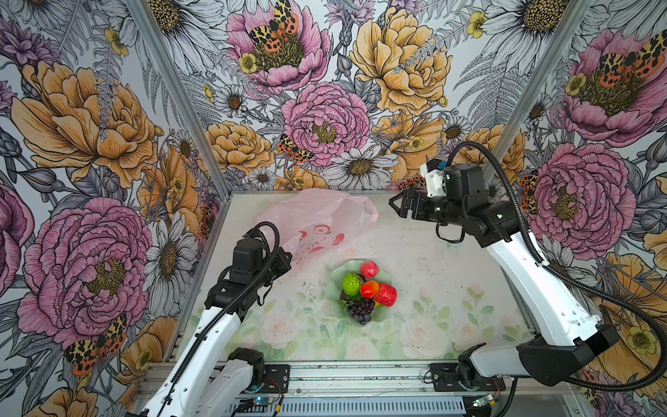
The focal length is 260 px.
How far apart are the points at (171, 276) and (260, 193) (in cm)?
54.2
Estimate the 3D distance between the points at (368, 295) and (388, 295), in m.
0.064
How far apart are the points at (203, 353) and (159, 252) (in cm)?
51.3
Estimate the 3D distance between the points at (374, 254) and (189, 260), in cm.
70.2
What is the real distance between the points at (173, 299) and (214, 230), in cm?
35.3
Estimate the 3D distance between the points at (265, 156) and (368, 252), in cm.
59.8
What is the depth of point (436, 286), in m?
0.940
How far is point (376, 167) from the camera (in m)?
1.191
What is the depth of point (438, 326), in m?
0.855
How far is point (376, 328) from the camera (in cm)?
84.8
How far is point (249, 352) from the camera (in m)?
0.679
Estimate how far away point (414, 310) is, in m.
0.887
